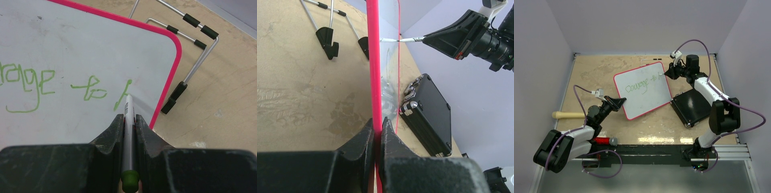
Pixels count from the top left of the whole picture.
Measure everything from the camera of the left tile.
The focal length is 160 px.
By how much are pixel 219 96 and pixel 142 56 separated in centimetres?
20.8

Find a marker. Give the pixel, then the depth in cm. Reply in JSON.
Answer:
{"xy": [127, 133], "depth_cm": 11.7}

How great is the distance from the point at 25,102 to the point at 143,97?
0.552 ft

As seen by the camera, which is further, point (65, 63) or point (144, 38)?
point (65, 63)

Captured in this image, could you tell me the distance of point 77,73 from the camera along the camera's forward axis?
8.26 inches

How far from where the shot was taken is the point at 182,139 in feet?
0.990

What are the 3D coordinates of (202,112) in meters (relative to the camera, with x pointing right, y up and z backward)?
(0.139, -0.026, -0.310)

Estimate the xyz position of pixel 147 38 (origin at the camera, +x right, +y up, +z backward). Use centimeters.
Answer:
(1.8, 7.0, -18.3)

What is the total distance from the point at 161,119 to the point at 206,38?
8.09 inches

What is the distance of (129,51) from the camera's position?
19.1 centimetres

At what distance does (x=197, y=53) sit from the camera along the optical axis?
13.38 inches

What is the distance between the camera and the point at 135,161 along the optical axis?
0.089 metres

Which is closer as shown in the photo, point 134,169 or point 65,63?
point 134,169

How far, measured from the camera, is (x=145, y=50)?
7.43 inches

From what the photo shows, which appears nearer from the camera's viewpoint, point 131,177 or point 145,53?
point 131,177

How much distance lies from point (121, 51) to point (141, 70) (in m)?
0.034

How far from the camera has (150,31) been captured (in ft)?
0.583

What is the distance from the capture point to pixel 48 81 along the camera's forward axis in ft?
0.702
